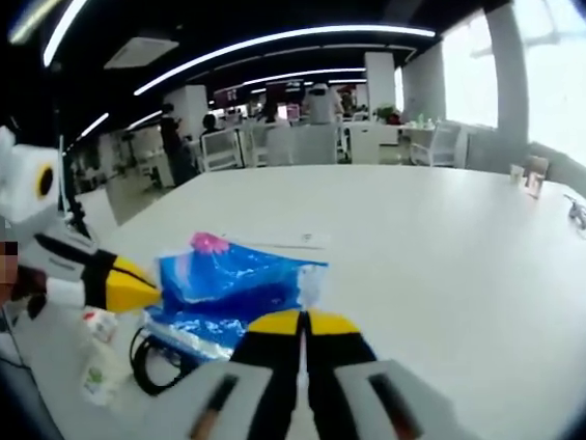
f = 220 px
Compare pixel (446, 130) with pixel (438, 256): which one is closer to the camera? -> Pixel (438, 256)
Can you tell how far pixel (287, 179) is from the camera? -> Roughly 0.818 m
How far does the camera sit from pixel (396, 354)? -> Roughly 0.201 m
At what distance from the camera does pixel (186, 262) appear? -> Roughly 0.164 m
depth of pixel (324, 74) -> Roughly 4.515 m
